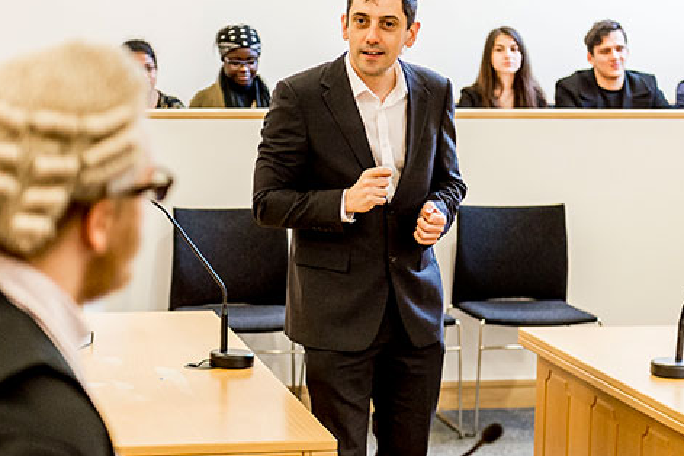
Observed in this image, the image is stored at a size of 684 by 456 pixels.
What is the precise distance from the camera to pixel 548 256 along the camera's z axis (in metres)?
5.71

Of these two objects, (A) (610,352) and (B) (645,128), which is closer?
(A) (610,352)

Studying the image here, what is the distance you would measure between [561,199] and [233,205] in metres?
1.51

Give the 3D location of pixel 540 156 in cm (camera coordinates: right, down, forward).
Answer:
(91, -33, 583)

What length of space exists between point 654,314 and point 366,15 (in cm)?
316

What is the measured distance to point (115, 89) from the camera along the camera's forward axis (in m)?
0.88

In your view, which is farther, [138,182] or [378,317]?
[378,317]

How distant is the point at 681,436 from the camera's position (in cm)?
310

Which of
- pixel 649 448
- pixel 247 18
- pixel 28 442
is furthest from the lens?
pixel 247 18

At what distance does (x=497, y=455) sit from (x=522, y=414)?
1.93 ft

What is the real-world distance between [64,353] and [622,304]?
5.31m

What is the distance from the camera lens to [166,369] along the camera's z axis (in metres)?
3.27

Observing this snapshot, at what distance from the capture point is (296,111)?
339 cm

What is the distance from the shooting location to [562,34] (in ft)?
27.7

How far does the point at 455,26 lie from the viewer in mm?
8218

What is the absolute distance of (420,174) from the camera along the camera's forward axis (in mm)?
3415

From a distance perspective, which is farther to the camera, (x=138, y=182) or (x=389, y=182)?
(x=389, y=182)

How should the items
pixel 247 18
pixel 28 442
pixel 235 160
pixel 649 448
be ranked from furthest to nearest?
pixel 247 18, pixel 235 160, pixel 649 448, pixel 28 442

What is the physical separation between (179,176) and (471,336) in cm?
152

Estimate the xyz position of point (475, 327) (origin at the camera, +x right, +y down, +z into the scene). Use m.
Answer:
(0.61, 0.45, 5.84)

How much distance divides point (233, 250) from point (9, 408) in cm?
468

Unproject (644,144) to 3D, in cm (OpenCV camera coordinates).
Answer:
(139, -38, 588)

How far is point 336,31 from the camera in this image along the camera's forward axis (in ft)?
26.3
